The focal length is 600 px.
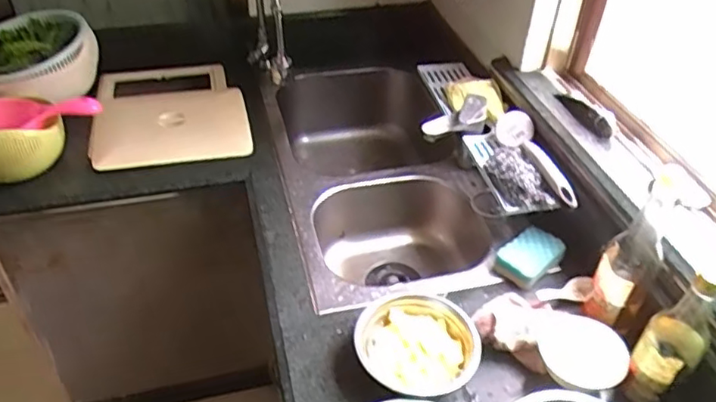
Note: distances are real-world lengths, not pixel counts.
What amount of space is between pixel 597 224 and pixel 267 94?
77.7cm

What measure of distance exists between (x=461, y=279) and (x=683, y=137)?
0.71 metres

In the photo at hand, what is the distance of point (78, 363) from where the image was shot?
4.811 feet

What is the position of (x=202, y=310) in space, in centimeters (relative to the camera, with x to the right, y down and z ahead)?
(-37.0, 26.0, 143.2)

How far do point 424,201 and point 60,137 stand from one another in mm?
688

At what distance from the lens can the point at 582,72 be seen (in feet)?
4.03

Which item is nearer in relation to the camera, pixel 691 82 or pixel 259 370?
pixel 691 82

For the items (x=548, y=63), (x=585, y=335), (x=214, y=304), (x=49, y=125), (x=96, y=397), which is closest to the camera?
(x=585, y=335)

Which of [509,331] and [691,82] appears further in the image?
[691,82]

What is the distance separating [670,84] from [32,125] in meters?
1.29

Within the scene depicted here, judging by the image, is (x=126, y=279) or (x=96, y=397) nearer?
(x=126, y=279)

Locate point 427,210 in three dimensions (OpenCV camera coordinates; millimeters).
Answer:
(139, 19, 1207)

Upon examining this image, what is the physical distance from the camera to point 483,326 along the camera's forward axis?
0.89m

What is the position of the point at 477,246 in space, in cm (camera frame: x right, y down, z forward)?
(24.6, 9.4, 124.2)

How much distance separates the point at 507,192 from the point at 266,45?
0.81 metres

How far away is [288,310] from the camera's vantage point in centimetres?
92.8

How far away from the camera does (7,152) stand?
104.4 centimetres

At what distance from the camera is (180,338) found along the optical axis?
1.49 m

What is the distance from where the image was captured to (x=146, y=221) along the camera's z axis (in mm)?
1149

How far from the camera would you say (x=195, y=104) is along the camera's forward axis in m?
1.32

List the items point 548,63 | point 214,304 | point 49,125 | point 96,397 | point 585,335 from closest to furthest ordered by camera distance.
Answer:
point 585,335
point 49,125
point 548,63
point 214,304
point 96,397

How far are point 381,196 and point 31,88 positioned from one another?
0.73 metres

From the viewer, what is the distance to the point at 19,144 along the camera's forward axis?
3.447ft
